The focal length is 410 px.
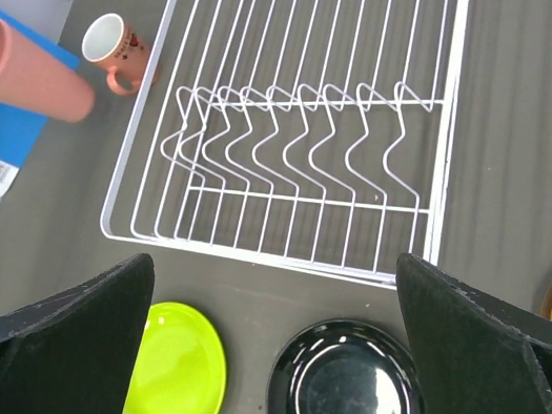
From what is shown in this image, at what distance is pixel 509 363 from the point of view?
75 millimetres

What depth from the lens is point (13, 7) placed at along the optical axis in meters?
0.722

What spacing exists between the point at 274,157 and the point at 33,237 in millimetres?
391

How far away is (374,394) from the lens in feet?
1.181

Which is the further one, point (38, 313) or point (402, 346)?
point (402, 346)

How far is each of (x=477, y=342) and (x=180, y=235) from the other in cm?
43.5

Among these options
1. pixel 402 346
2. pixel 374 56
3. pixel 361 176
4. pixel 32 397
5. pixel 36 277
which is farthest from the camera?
pixel 36 277

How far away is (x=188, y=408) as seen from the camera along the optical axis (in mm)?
429

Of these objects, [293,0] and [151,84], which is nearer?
[293,0]

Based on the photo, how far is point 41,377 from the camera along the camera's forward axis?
8.0 centimetres

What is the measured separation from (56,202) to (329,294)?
0.432m

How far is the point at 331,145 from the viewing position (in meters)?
0.444

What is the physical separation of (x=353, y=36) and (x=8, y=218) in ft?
1.870

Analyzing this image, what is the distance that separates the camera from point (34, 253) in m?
0.593

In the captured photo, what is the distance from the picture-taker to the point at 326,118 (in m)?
0.455

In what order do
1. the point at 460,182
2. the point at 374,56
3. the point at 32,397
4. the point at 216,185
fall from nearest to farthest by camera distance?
the point at 32,397 < the point at 460,182 < the point at 374,56 < the point at 216,185

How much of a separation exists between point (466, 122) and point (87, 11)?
646 millimetres

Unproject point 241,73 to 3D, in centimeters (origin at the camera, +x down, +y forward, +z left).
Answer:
(-16.9, 52.1, 4.3)

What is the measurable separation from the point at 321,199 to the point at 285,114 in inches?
4.55

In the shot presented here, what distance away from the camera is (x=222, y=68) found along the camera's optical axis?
0.535 metres

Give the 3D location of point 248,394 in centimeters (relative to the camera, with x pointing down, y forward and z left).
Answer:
(18.7, 41.0, 2.7)

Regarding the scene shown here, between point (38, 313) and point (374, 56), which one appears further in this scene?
point (374, 56)

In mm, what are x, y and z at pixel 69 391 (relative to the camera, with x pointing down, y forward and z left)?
(41, 91, 45)
